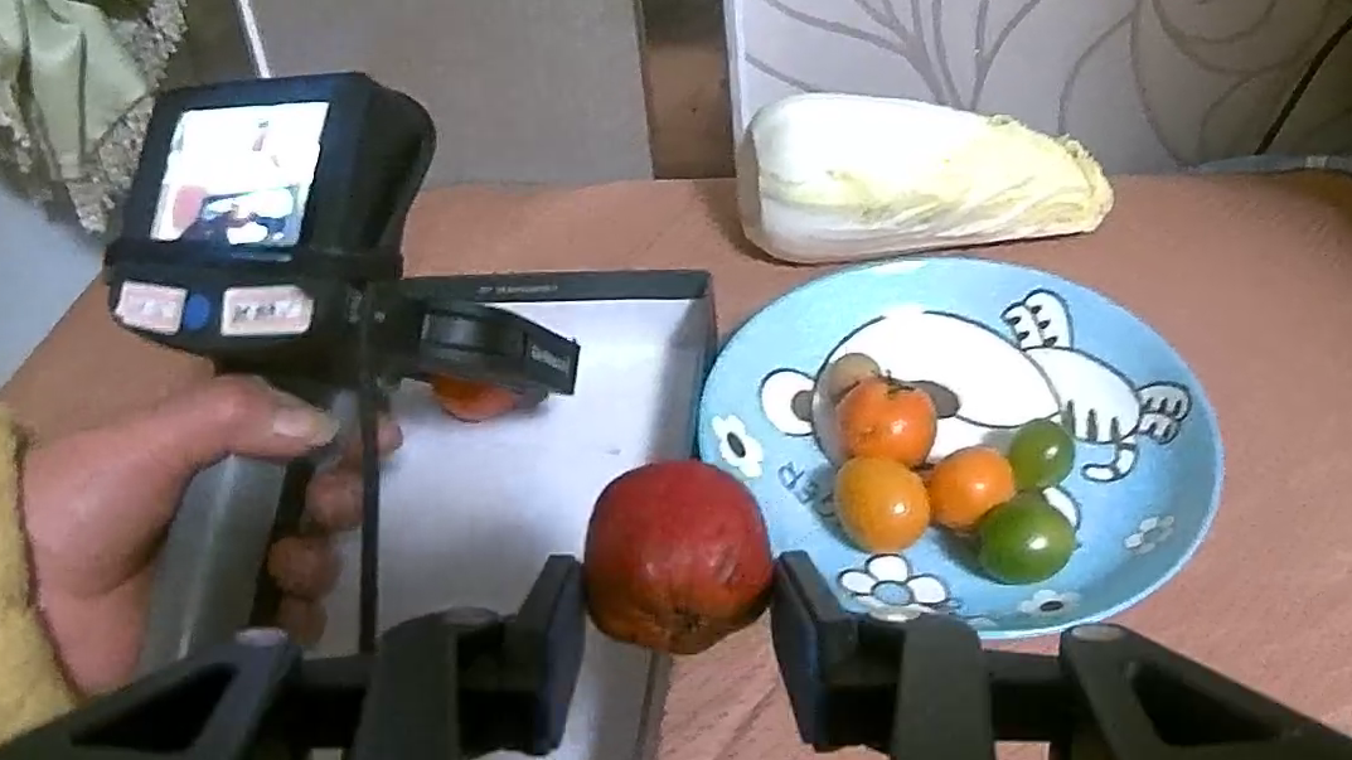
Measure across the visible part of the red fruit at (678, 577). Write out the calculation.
True size ≈ 3.0 cm
Edges: (678, 460), (678, 654)
Apparent size = 654 - 460 = 194 px
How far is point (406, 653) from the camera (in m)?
0.086
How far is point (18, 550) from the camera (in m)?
0.194
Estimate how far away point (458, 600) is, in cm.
33.4
